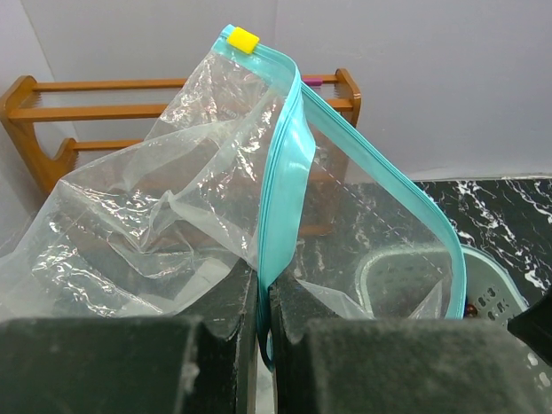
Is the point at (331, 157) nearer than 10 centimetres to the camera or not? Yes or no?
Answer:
no
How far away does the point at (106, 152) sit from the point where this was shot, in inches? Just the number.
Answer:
25.1
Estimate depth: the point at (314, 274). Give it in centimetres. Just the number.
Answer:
19.9
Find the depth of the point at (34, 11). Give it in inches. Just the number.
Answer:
22.1
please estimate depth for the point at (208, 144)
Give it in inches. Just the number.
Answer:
6.5
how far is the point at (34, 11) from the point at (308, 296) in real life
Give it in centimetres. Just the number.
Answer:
71.2
